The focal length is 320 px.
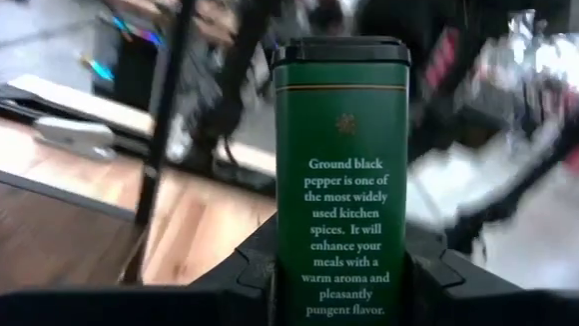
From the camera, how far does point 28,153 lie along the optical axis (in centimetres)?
52.2

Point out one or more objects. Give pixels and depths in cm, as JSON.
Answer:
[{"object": "green pepper tin", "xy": [341, 175], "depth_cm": 6.8}]

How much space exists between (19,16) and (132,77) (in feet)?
4.523

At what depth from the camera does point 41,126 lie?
545 mm

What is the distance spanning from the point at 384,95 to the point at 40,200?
0.362 meters

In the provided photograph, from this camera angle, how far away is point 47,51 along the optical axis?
7.535ft

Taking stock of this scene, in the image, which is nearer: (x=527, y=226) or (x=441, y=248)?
(x=441, y=248)

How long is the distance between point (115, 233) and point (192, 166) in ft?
1.044

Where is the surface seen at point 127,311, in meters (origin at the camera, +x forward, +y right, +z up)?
(0.036, -0.018, -0.016)

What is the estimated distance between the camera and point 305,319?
0.070 metres

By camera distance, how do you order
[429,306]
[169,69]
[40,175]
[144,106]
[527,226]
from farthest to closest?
[527,226] → [144,106] → [40,175] → [169,69] → [429,306]

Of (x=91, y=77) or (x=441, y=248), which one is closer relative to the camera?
(x=441, y=248)

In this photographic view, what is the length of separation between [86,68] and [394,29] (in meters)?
2.645

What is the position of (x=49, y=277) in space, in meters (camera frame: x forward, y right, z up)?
(0.257, -0.191, -0.091)

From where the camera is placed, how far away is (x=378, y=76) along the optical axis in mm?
67

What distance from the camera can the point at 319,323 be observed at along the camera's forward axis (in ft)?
0.228

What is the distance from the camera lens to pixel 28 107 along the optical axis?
59.3 centimetres

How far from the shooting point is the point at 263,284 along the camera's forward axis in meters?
0.061
